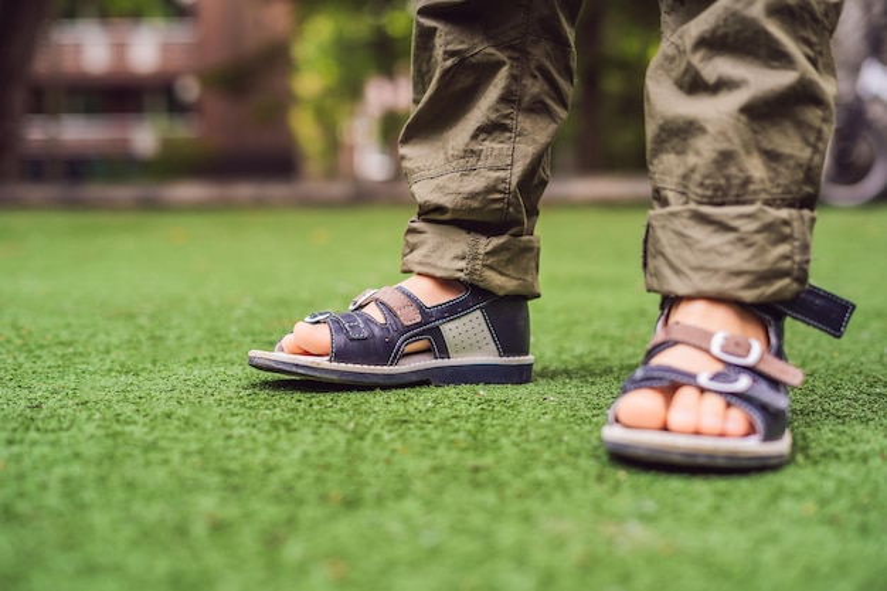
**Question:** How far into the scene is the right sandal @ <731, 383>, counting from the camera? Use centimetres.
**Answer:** 67.8 centimetres

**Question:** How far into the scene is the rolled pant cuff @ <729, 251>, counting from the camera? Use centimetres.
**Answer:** 69.1 centimetres

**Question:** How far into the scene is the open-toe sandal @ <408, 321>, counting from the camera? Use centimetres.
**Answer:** 82.4 centimetres

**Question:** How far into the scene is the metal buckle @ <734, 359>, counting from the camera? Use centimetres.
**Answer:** 68.6 centimetres

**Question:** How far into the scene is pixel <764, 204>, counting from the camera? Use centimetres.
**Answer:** 69.2 centimetres

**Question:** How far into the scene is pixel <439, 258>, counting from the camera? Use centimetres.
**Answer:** 83.4 centimetres

